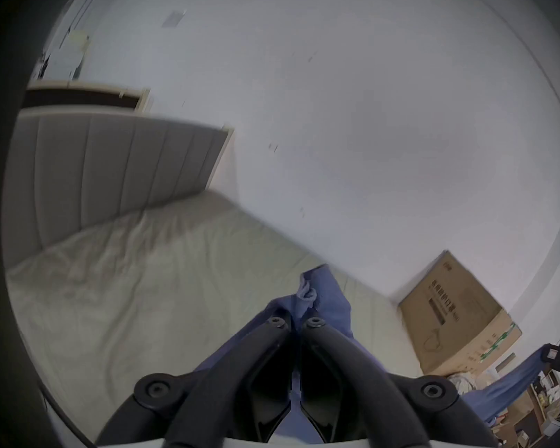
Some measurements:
**Depth check: is the spot at pixel (160, 232) in front of the spot at pixel (362, 322) from the camera's point of view?**
yes

**How far away from the viewer does the spot at pixel (231, 206) sit?**
about 1133 millimetres

**Say the depth of the spot at pixel (320, 326).**
about 82 millimetres

**Distance of the spot at pixel (390, 223) from camera < 660 millimetres?**
no

**please estimate depth for the spot at pixel (409, 77)**
about 708 millimetres

**What depth would a depth sensor at the camera report for the spot at pixel (409, 169)?**
about 880 millimetres

**How long would a straight line from the spot at pixel (231, 206) to the spot at pixel (409, 169) be?**
about 1026 millimetres

**Please compute the straight-line distance between the spot at pixel (390, 223) and the spot at pixel (409, 77).**
about 854 millimetres

